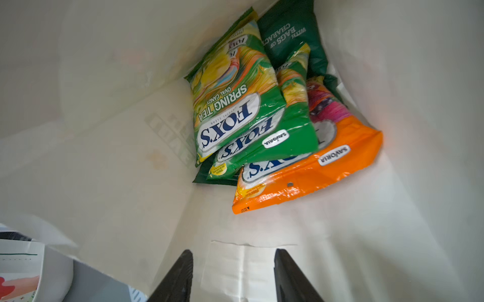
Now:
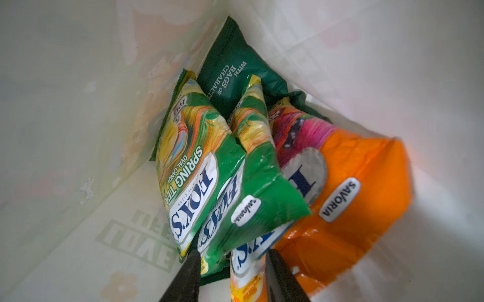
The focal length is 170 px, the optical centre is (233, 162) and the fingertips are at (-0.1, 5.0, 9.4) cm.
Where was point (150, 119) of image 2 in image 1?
[204, 40]
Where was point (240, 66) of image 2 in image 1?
[299, 31]
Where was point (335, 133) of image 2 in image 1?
[350, 117]
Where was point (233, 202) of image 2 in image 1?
[266, 132]
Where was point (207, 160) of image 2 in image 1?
[249, 98]
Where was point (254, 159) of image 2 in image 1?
[293, 109]
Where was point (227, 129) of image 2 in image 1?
[275, 81]
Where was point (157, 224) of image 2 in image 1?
[185, 132]
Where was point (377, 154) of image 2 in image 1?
[367, 136]
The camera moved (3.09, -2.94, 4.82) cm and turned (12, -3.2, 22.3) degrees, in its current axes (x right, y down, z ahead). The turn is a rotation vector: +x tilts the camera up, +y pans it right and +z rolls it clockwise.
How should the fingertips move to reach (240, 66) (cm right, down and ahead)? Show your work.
Same point in image 1: (299, 31)
Lens distortion: small, but non-square pixels can throw off triangulation
Depth ≈ 18.6 cm
Right of the camera ≈ 0.7 cm
Down from the camera ≈ -9.8 cm
Offset = (right, down, depth) - fingertips = (0.7, -9.8, 18.6) - (-0.1, 5.0, 9.4) = (0.8, -14.8, 9.2) cm
Between the fingers? no
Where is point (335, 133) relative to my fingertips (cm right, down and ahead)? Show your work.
Same point in image 1: (350, 117)
Lens distortion: small
With the camera's turn undone = (350, 117) rotated by (-12, 3.2, -22.3) degrees = (338, 110)
Disparity in y = 110 - 133 = -23 px
Pixels from centre = 110 - 162 = -52 px
Depth = (focal length × move down - pixels from centre × move ahead) / disparity = (170 × (-2.94) - (-52) × 4.82) / (-23) = (-499.8 - (-250.64)) / (-23) = -249.16 / (-23) = 10.8 cm
Right of the camera = (x - centre x) × depth / focal length = (335 - 233) × 10.8 / 170 = 6.5 cm
Down from the camera = (y - centre y) × depth / focal length = (133 - 162) × 10.8 / 170 = -1.8 cm
Offset = (right, down, depth) - fingertips = (6.5, -1.8, 10.8) - (-0.1, 5.0, 9.4) = (6.6, -6.8, 1.4) cm
Between the fingers? no
